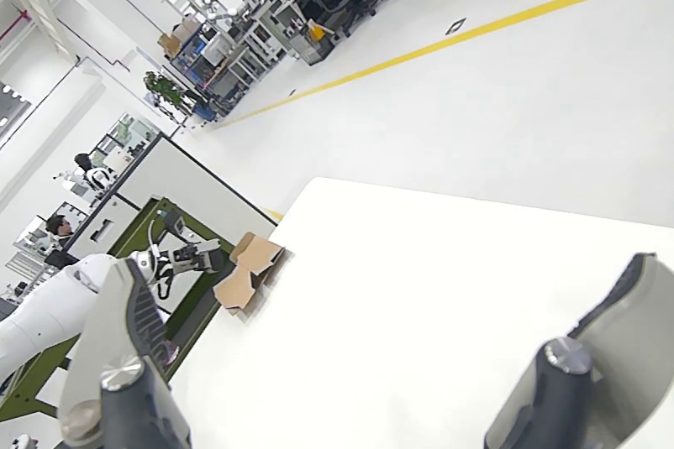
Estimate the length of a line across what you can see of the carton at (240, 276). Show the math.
Actual size ~ 14.8 cm
Opposite edges: (222, 306), (264, 239)
Size in the image = sqrt((264 - 222)**2 + (306 - 239)**2) = 79 px
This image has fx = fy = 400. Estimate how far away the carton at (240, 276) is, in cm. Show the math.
Depth = focal length * actual size / size in the image = 400 * 14.8 / 79 = 74.9 cm
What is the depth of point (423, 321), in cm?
42.7
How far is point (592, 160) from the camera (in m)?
1.19
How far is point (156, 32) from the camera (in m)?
5.14
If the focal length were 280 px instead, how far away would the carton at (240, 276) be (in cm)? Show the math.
Depth = focal length * actual size / size in the image = 280 * 14.8 / 79 = 52.5 cm
